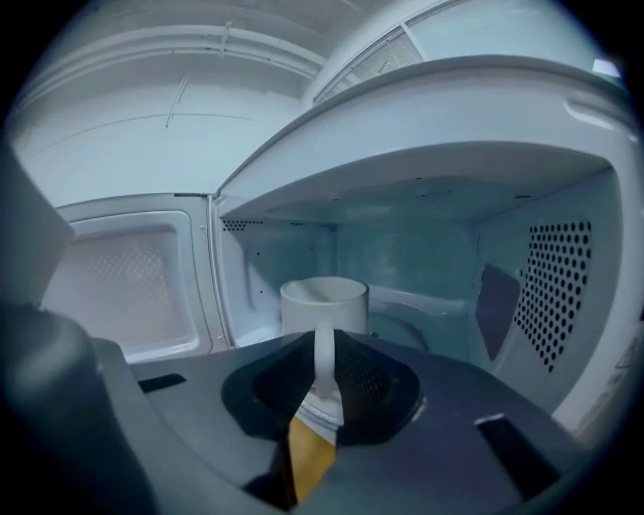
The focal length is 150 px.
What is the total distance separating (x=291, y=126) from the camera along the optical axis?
0.222ft

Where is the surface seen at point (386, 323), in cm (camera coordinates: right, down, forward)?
(10.4, 11.0, 22.7)

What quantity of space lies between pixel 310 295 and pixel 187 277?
6.21 inches

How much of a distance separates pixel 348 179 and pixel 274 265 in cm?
21.2

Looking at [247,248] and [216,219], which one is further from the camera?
[247,248]

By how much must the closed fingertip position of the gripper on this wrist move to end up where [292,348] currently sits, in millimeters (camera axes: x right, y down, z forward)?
(-11, 1, -26)

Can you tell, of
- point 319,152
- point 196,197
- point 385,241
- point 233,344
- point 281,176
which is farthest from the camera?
point 385,241

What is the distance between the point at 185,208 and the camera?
0.14m

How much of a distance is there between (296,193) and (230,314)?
19.1cm

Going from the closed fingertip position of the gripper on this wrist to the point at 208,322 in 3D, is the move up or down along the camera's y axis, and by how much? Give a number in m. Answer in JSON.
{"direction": "down", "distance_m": 0.038}

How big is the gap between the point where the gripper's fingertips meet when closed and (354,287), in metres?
0.06

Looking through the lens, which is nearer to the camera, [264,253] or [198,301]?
[198,301]

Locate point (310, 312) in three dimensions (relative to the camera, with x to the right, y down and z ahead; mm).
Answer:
(-10, 44, 114)

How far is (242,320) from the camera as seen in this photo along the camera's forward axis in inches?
7.92

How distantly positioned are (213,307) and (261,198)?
16.5 centimetres

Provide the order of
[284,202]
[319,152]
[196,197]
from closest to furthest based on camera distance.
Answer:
[319,152] → [284,202] → [196,197]

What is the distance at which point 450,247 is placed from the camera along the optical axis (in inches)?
9.59

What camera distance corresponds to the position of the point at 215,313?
17.7cm

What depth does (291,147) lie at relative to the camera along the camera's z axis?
7.5cm

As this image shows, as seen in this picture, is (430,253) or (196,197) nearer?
(196,197)

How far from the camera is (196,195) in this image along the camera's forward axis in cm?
15.1

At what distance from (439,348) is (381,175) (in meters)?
0.22

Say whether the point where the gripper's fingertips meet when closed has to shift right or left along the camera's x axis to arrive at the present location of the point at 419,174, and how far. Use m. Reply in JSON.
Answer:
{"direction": "right", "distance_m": 0.048}

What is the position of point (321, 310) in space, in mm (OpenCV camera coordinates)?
(-1, 41, 113)

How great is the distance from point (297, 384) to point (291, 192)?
122mm

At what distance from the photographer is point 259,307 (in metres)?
0.23

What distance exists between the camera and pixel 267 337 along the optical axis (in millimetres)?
201
